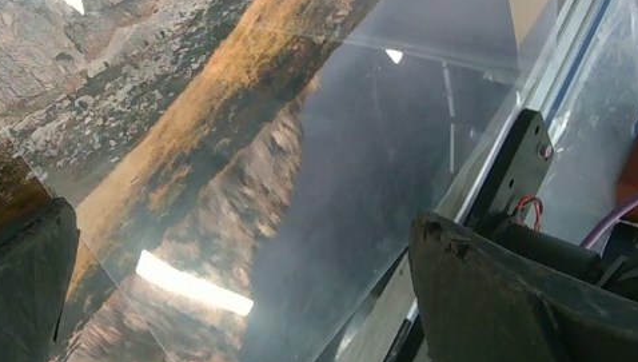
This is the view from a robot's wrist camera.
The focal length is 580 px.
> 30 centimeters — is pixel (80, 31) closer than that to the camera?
yep
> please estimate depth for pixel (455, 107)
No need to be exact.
30 centimeters
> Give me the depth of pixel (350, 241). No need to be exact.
26 centimeters
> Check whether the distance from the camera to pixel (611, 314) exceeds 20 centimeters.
nope
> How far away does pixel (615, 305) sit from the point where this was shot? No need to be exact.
9 centimeters
